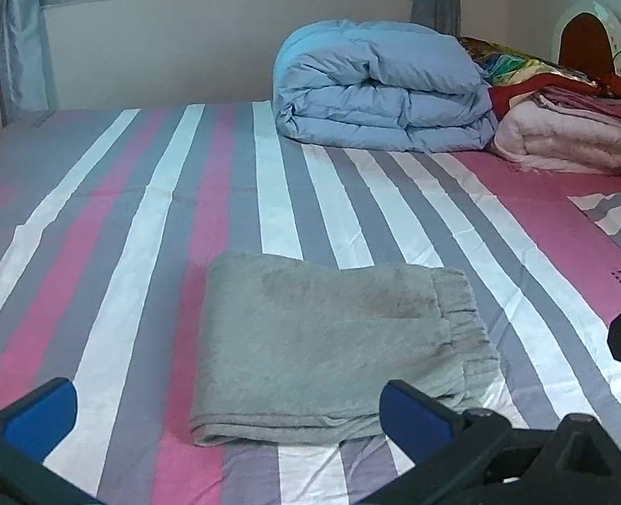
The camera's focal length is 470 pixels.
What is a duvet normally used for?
It is used to keep a person warm while they sleep.
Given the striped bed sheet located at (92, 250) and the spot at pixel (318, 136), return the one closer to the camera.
striped bed sheet located at (92, 250)
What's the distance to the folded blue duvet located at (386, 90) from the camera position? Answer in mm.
1094
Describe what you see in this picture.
A folded grey cloth lies on a bed with a striped sheet, with folded bedding piled at the back and gripper fingers with blue pads at the front.
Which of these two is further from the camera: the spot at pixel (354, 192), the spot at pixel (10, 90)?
spot at pixel (10, 90)
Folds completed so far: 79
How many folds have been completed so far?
79 folds have been completed so far.
